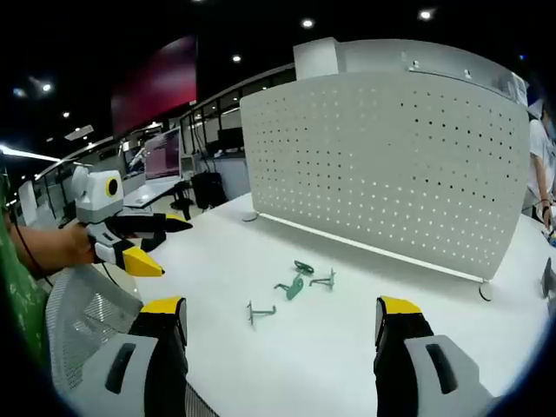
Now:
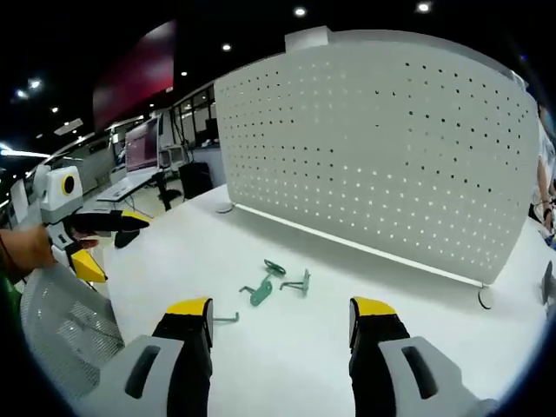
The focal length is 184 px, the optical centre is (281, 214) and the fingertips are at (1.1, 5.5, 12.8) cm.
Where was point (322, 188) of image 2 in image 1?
[342, 198]
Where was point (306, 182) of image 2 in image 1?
[326, 194]
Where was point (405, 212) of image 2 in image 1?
[412, 218]
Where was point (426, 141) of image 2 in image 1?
[428, 157]
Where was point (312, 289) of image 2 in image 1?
[337, 285]
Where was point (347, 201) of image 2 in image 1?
[363, 210]
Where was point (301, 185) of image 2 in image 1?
[323, 196]
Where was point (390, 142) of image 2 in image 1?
[398, 159]
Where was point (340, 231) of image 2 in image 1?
[358, 236]
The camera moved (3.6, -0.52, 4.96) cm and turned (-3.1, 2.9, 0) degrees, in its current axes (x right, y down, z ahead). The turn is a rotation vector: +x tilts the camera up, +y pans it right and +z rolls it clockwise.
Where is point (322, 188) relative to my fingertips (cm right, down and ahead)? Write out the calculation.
In image 1: (342, 198)
Lens distortion: too large to triangulate
Depth ≈ 33.1 cm
Right of the camera ≈ 7.7 cm
Down from the camera ≈ -5.0 cm
From the fingertips = (right, down, depth) − fingertips = (7.7, -5.0, 33.1) − (1.1, 5.5, 12.8) = (6.6, -10.5, 20.3) cm
If I closed now, would that point be between the fingertips? no
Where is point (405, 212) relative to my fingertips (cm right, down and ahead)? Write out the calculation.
In image 1: (412, 218)
Lens distortion: too large to triangulate
Depth ≈ 24.9 cm
Right of the camera ≈ 20.1 cm
Down from the camera ≈ -0.4 cm
From the fingertips = (right, down, depth) − fingertips = (20.1, -0.4, 24.9) − (1.1, 5.5, 12.8) = (19.0, -5.9, 12.1) cm
If I closed now, would that point be between the fingertips? no
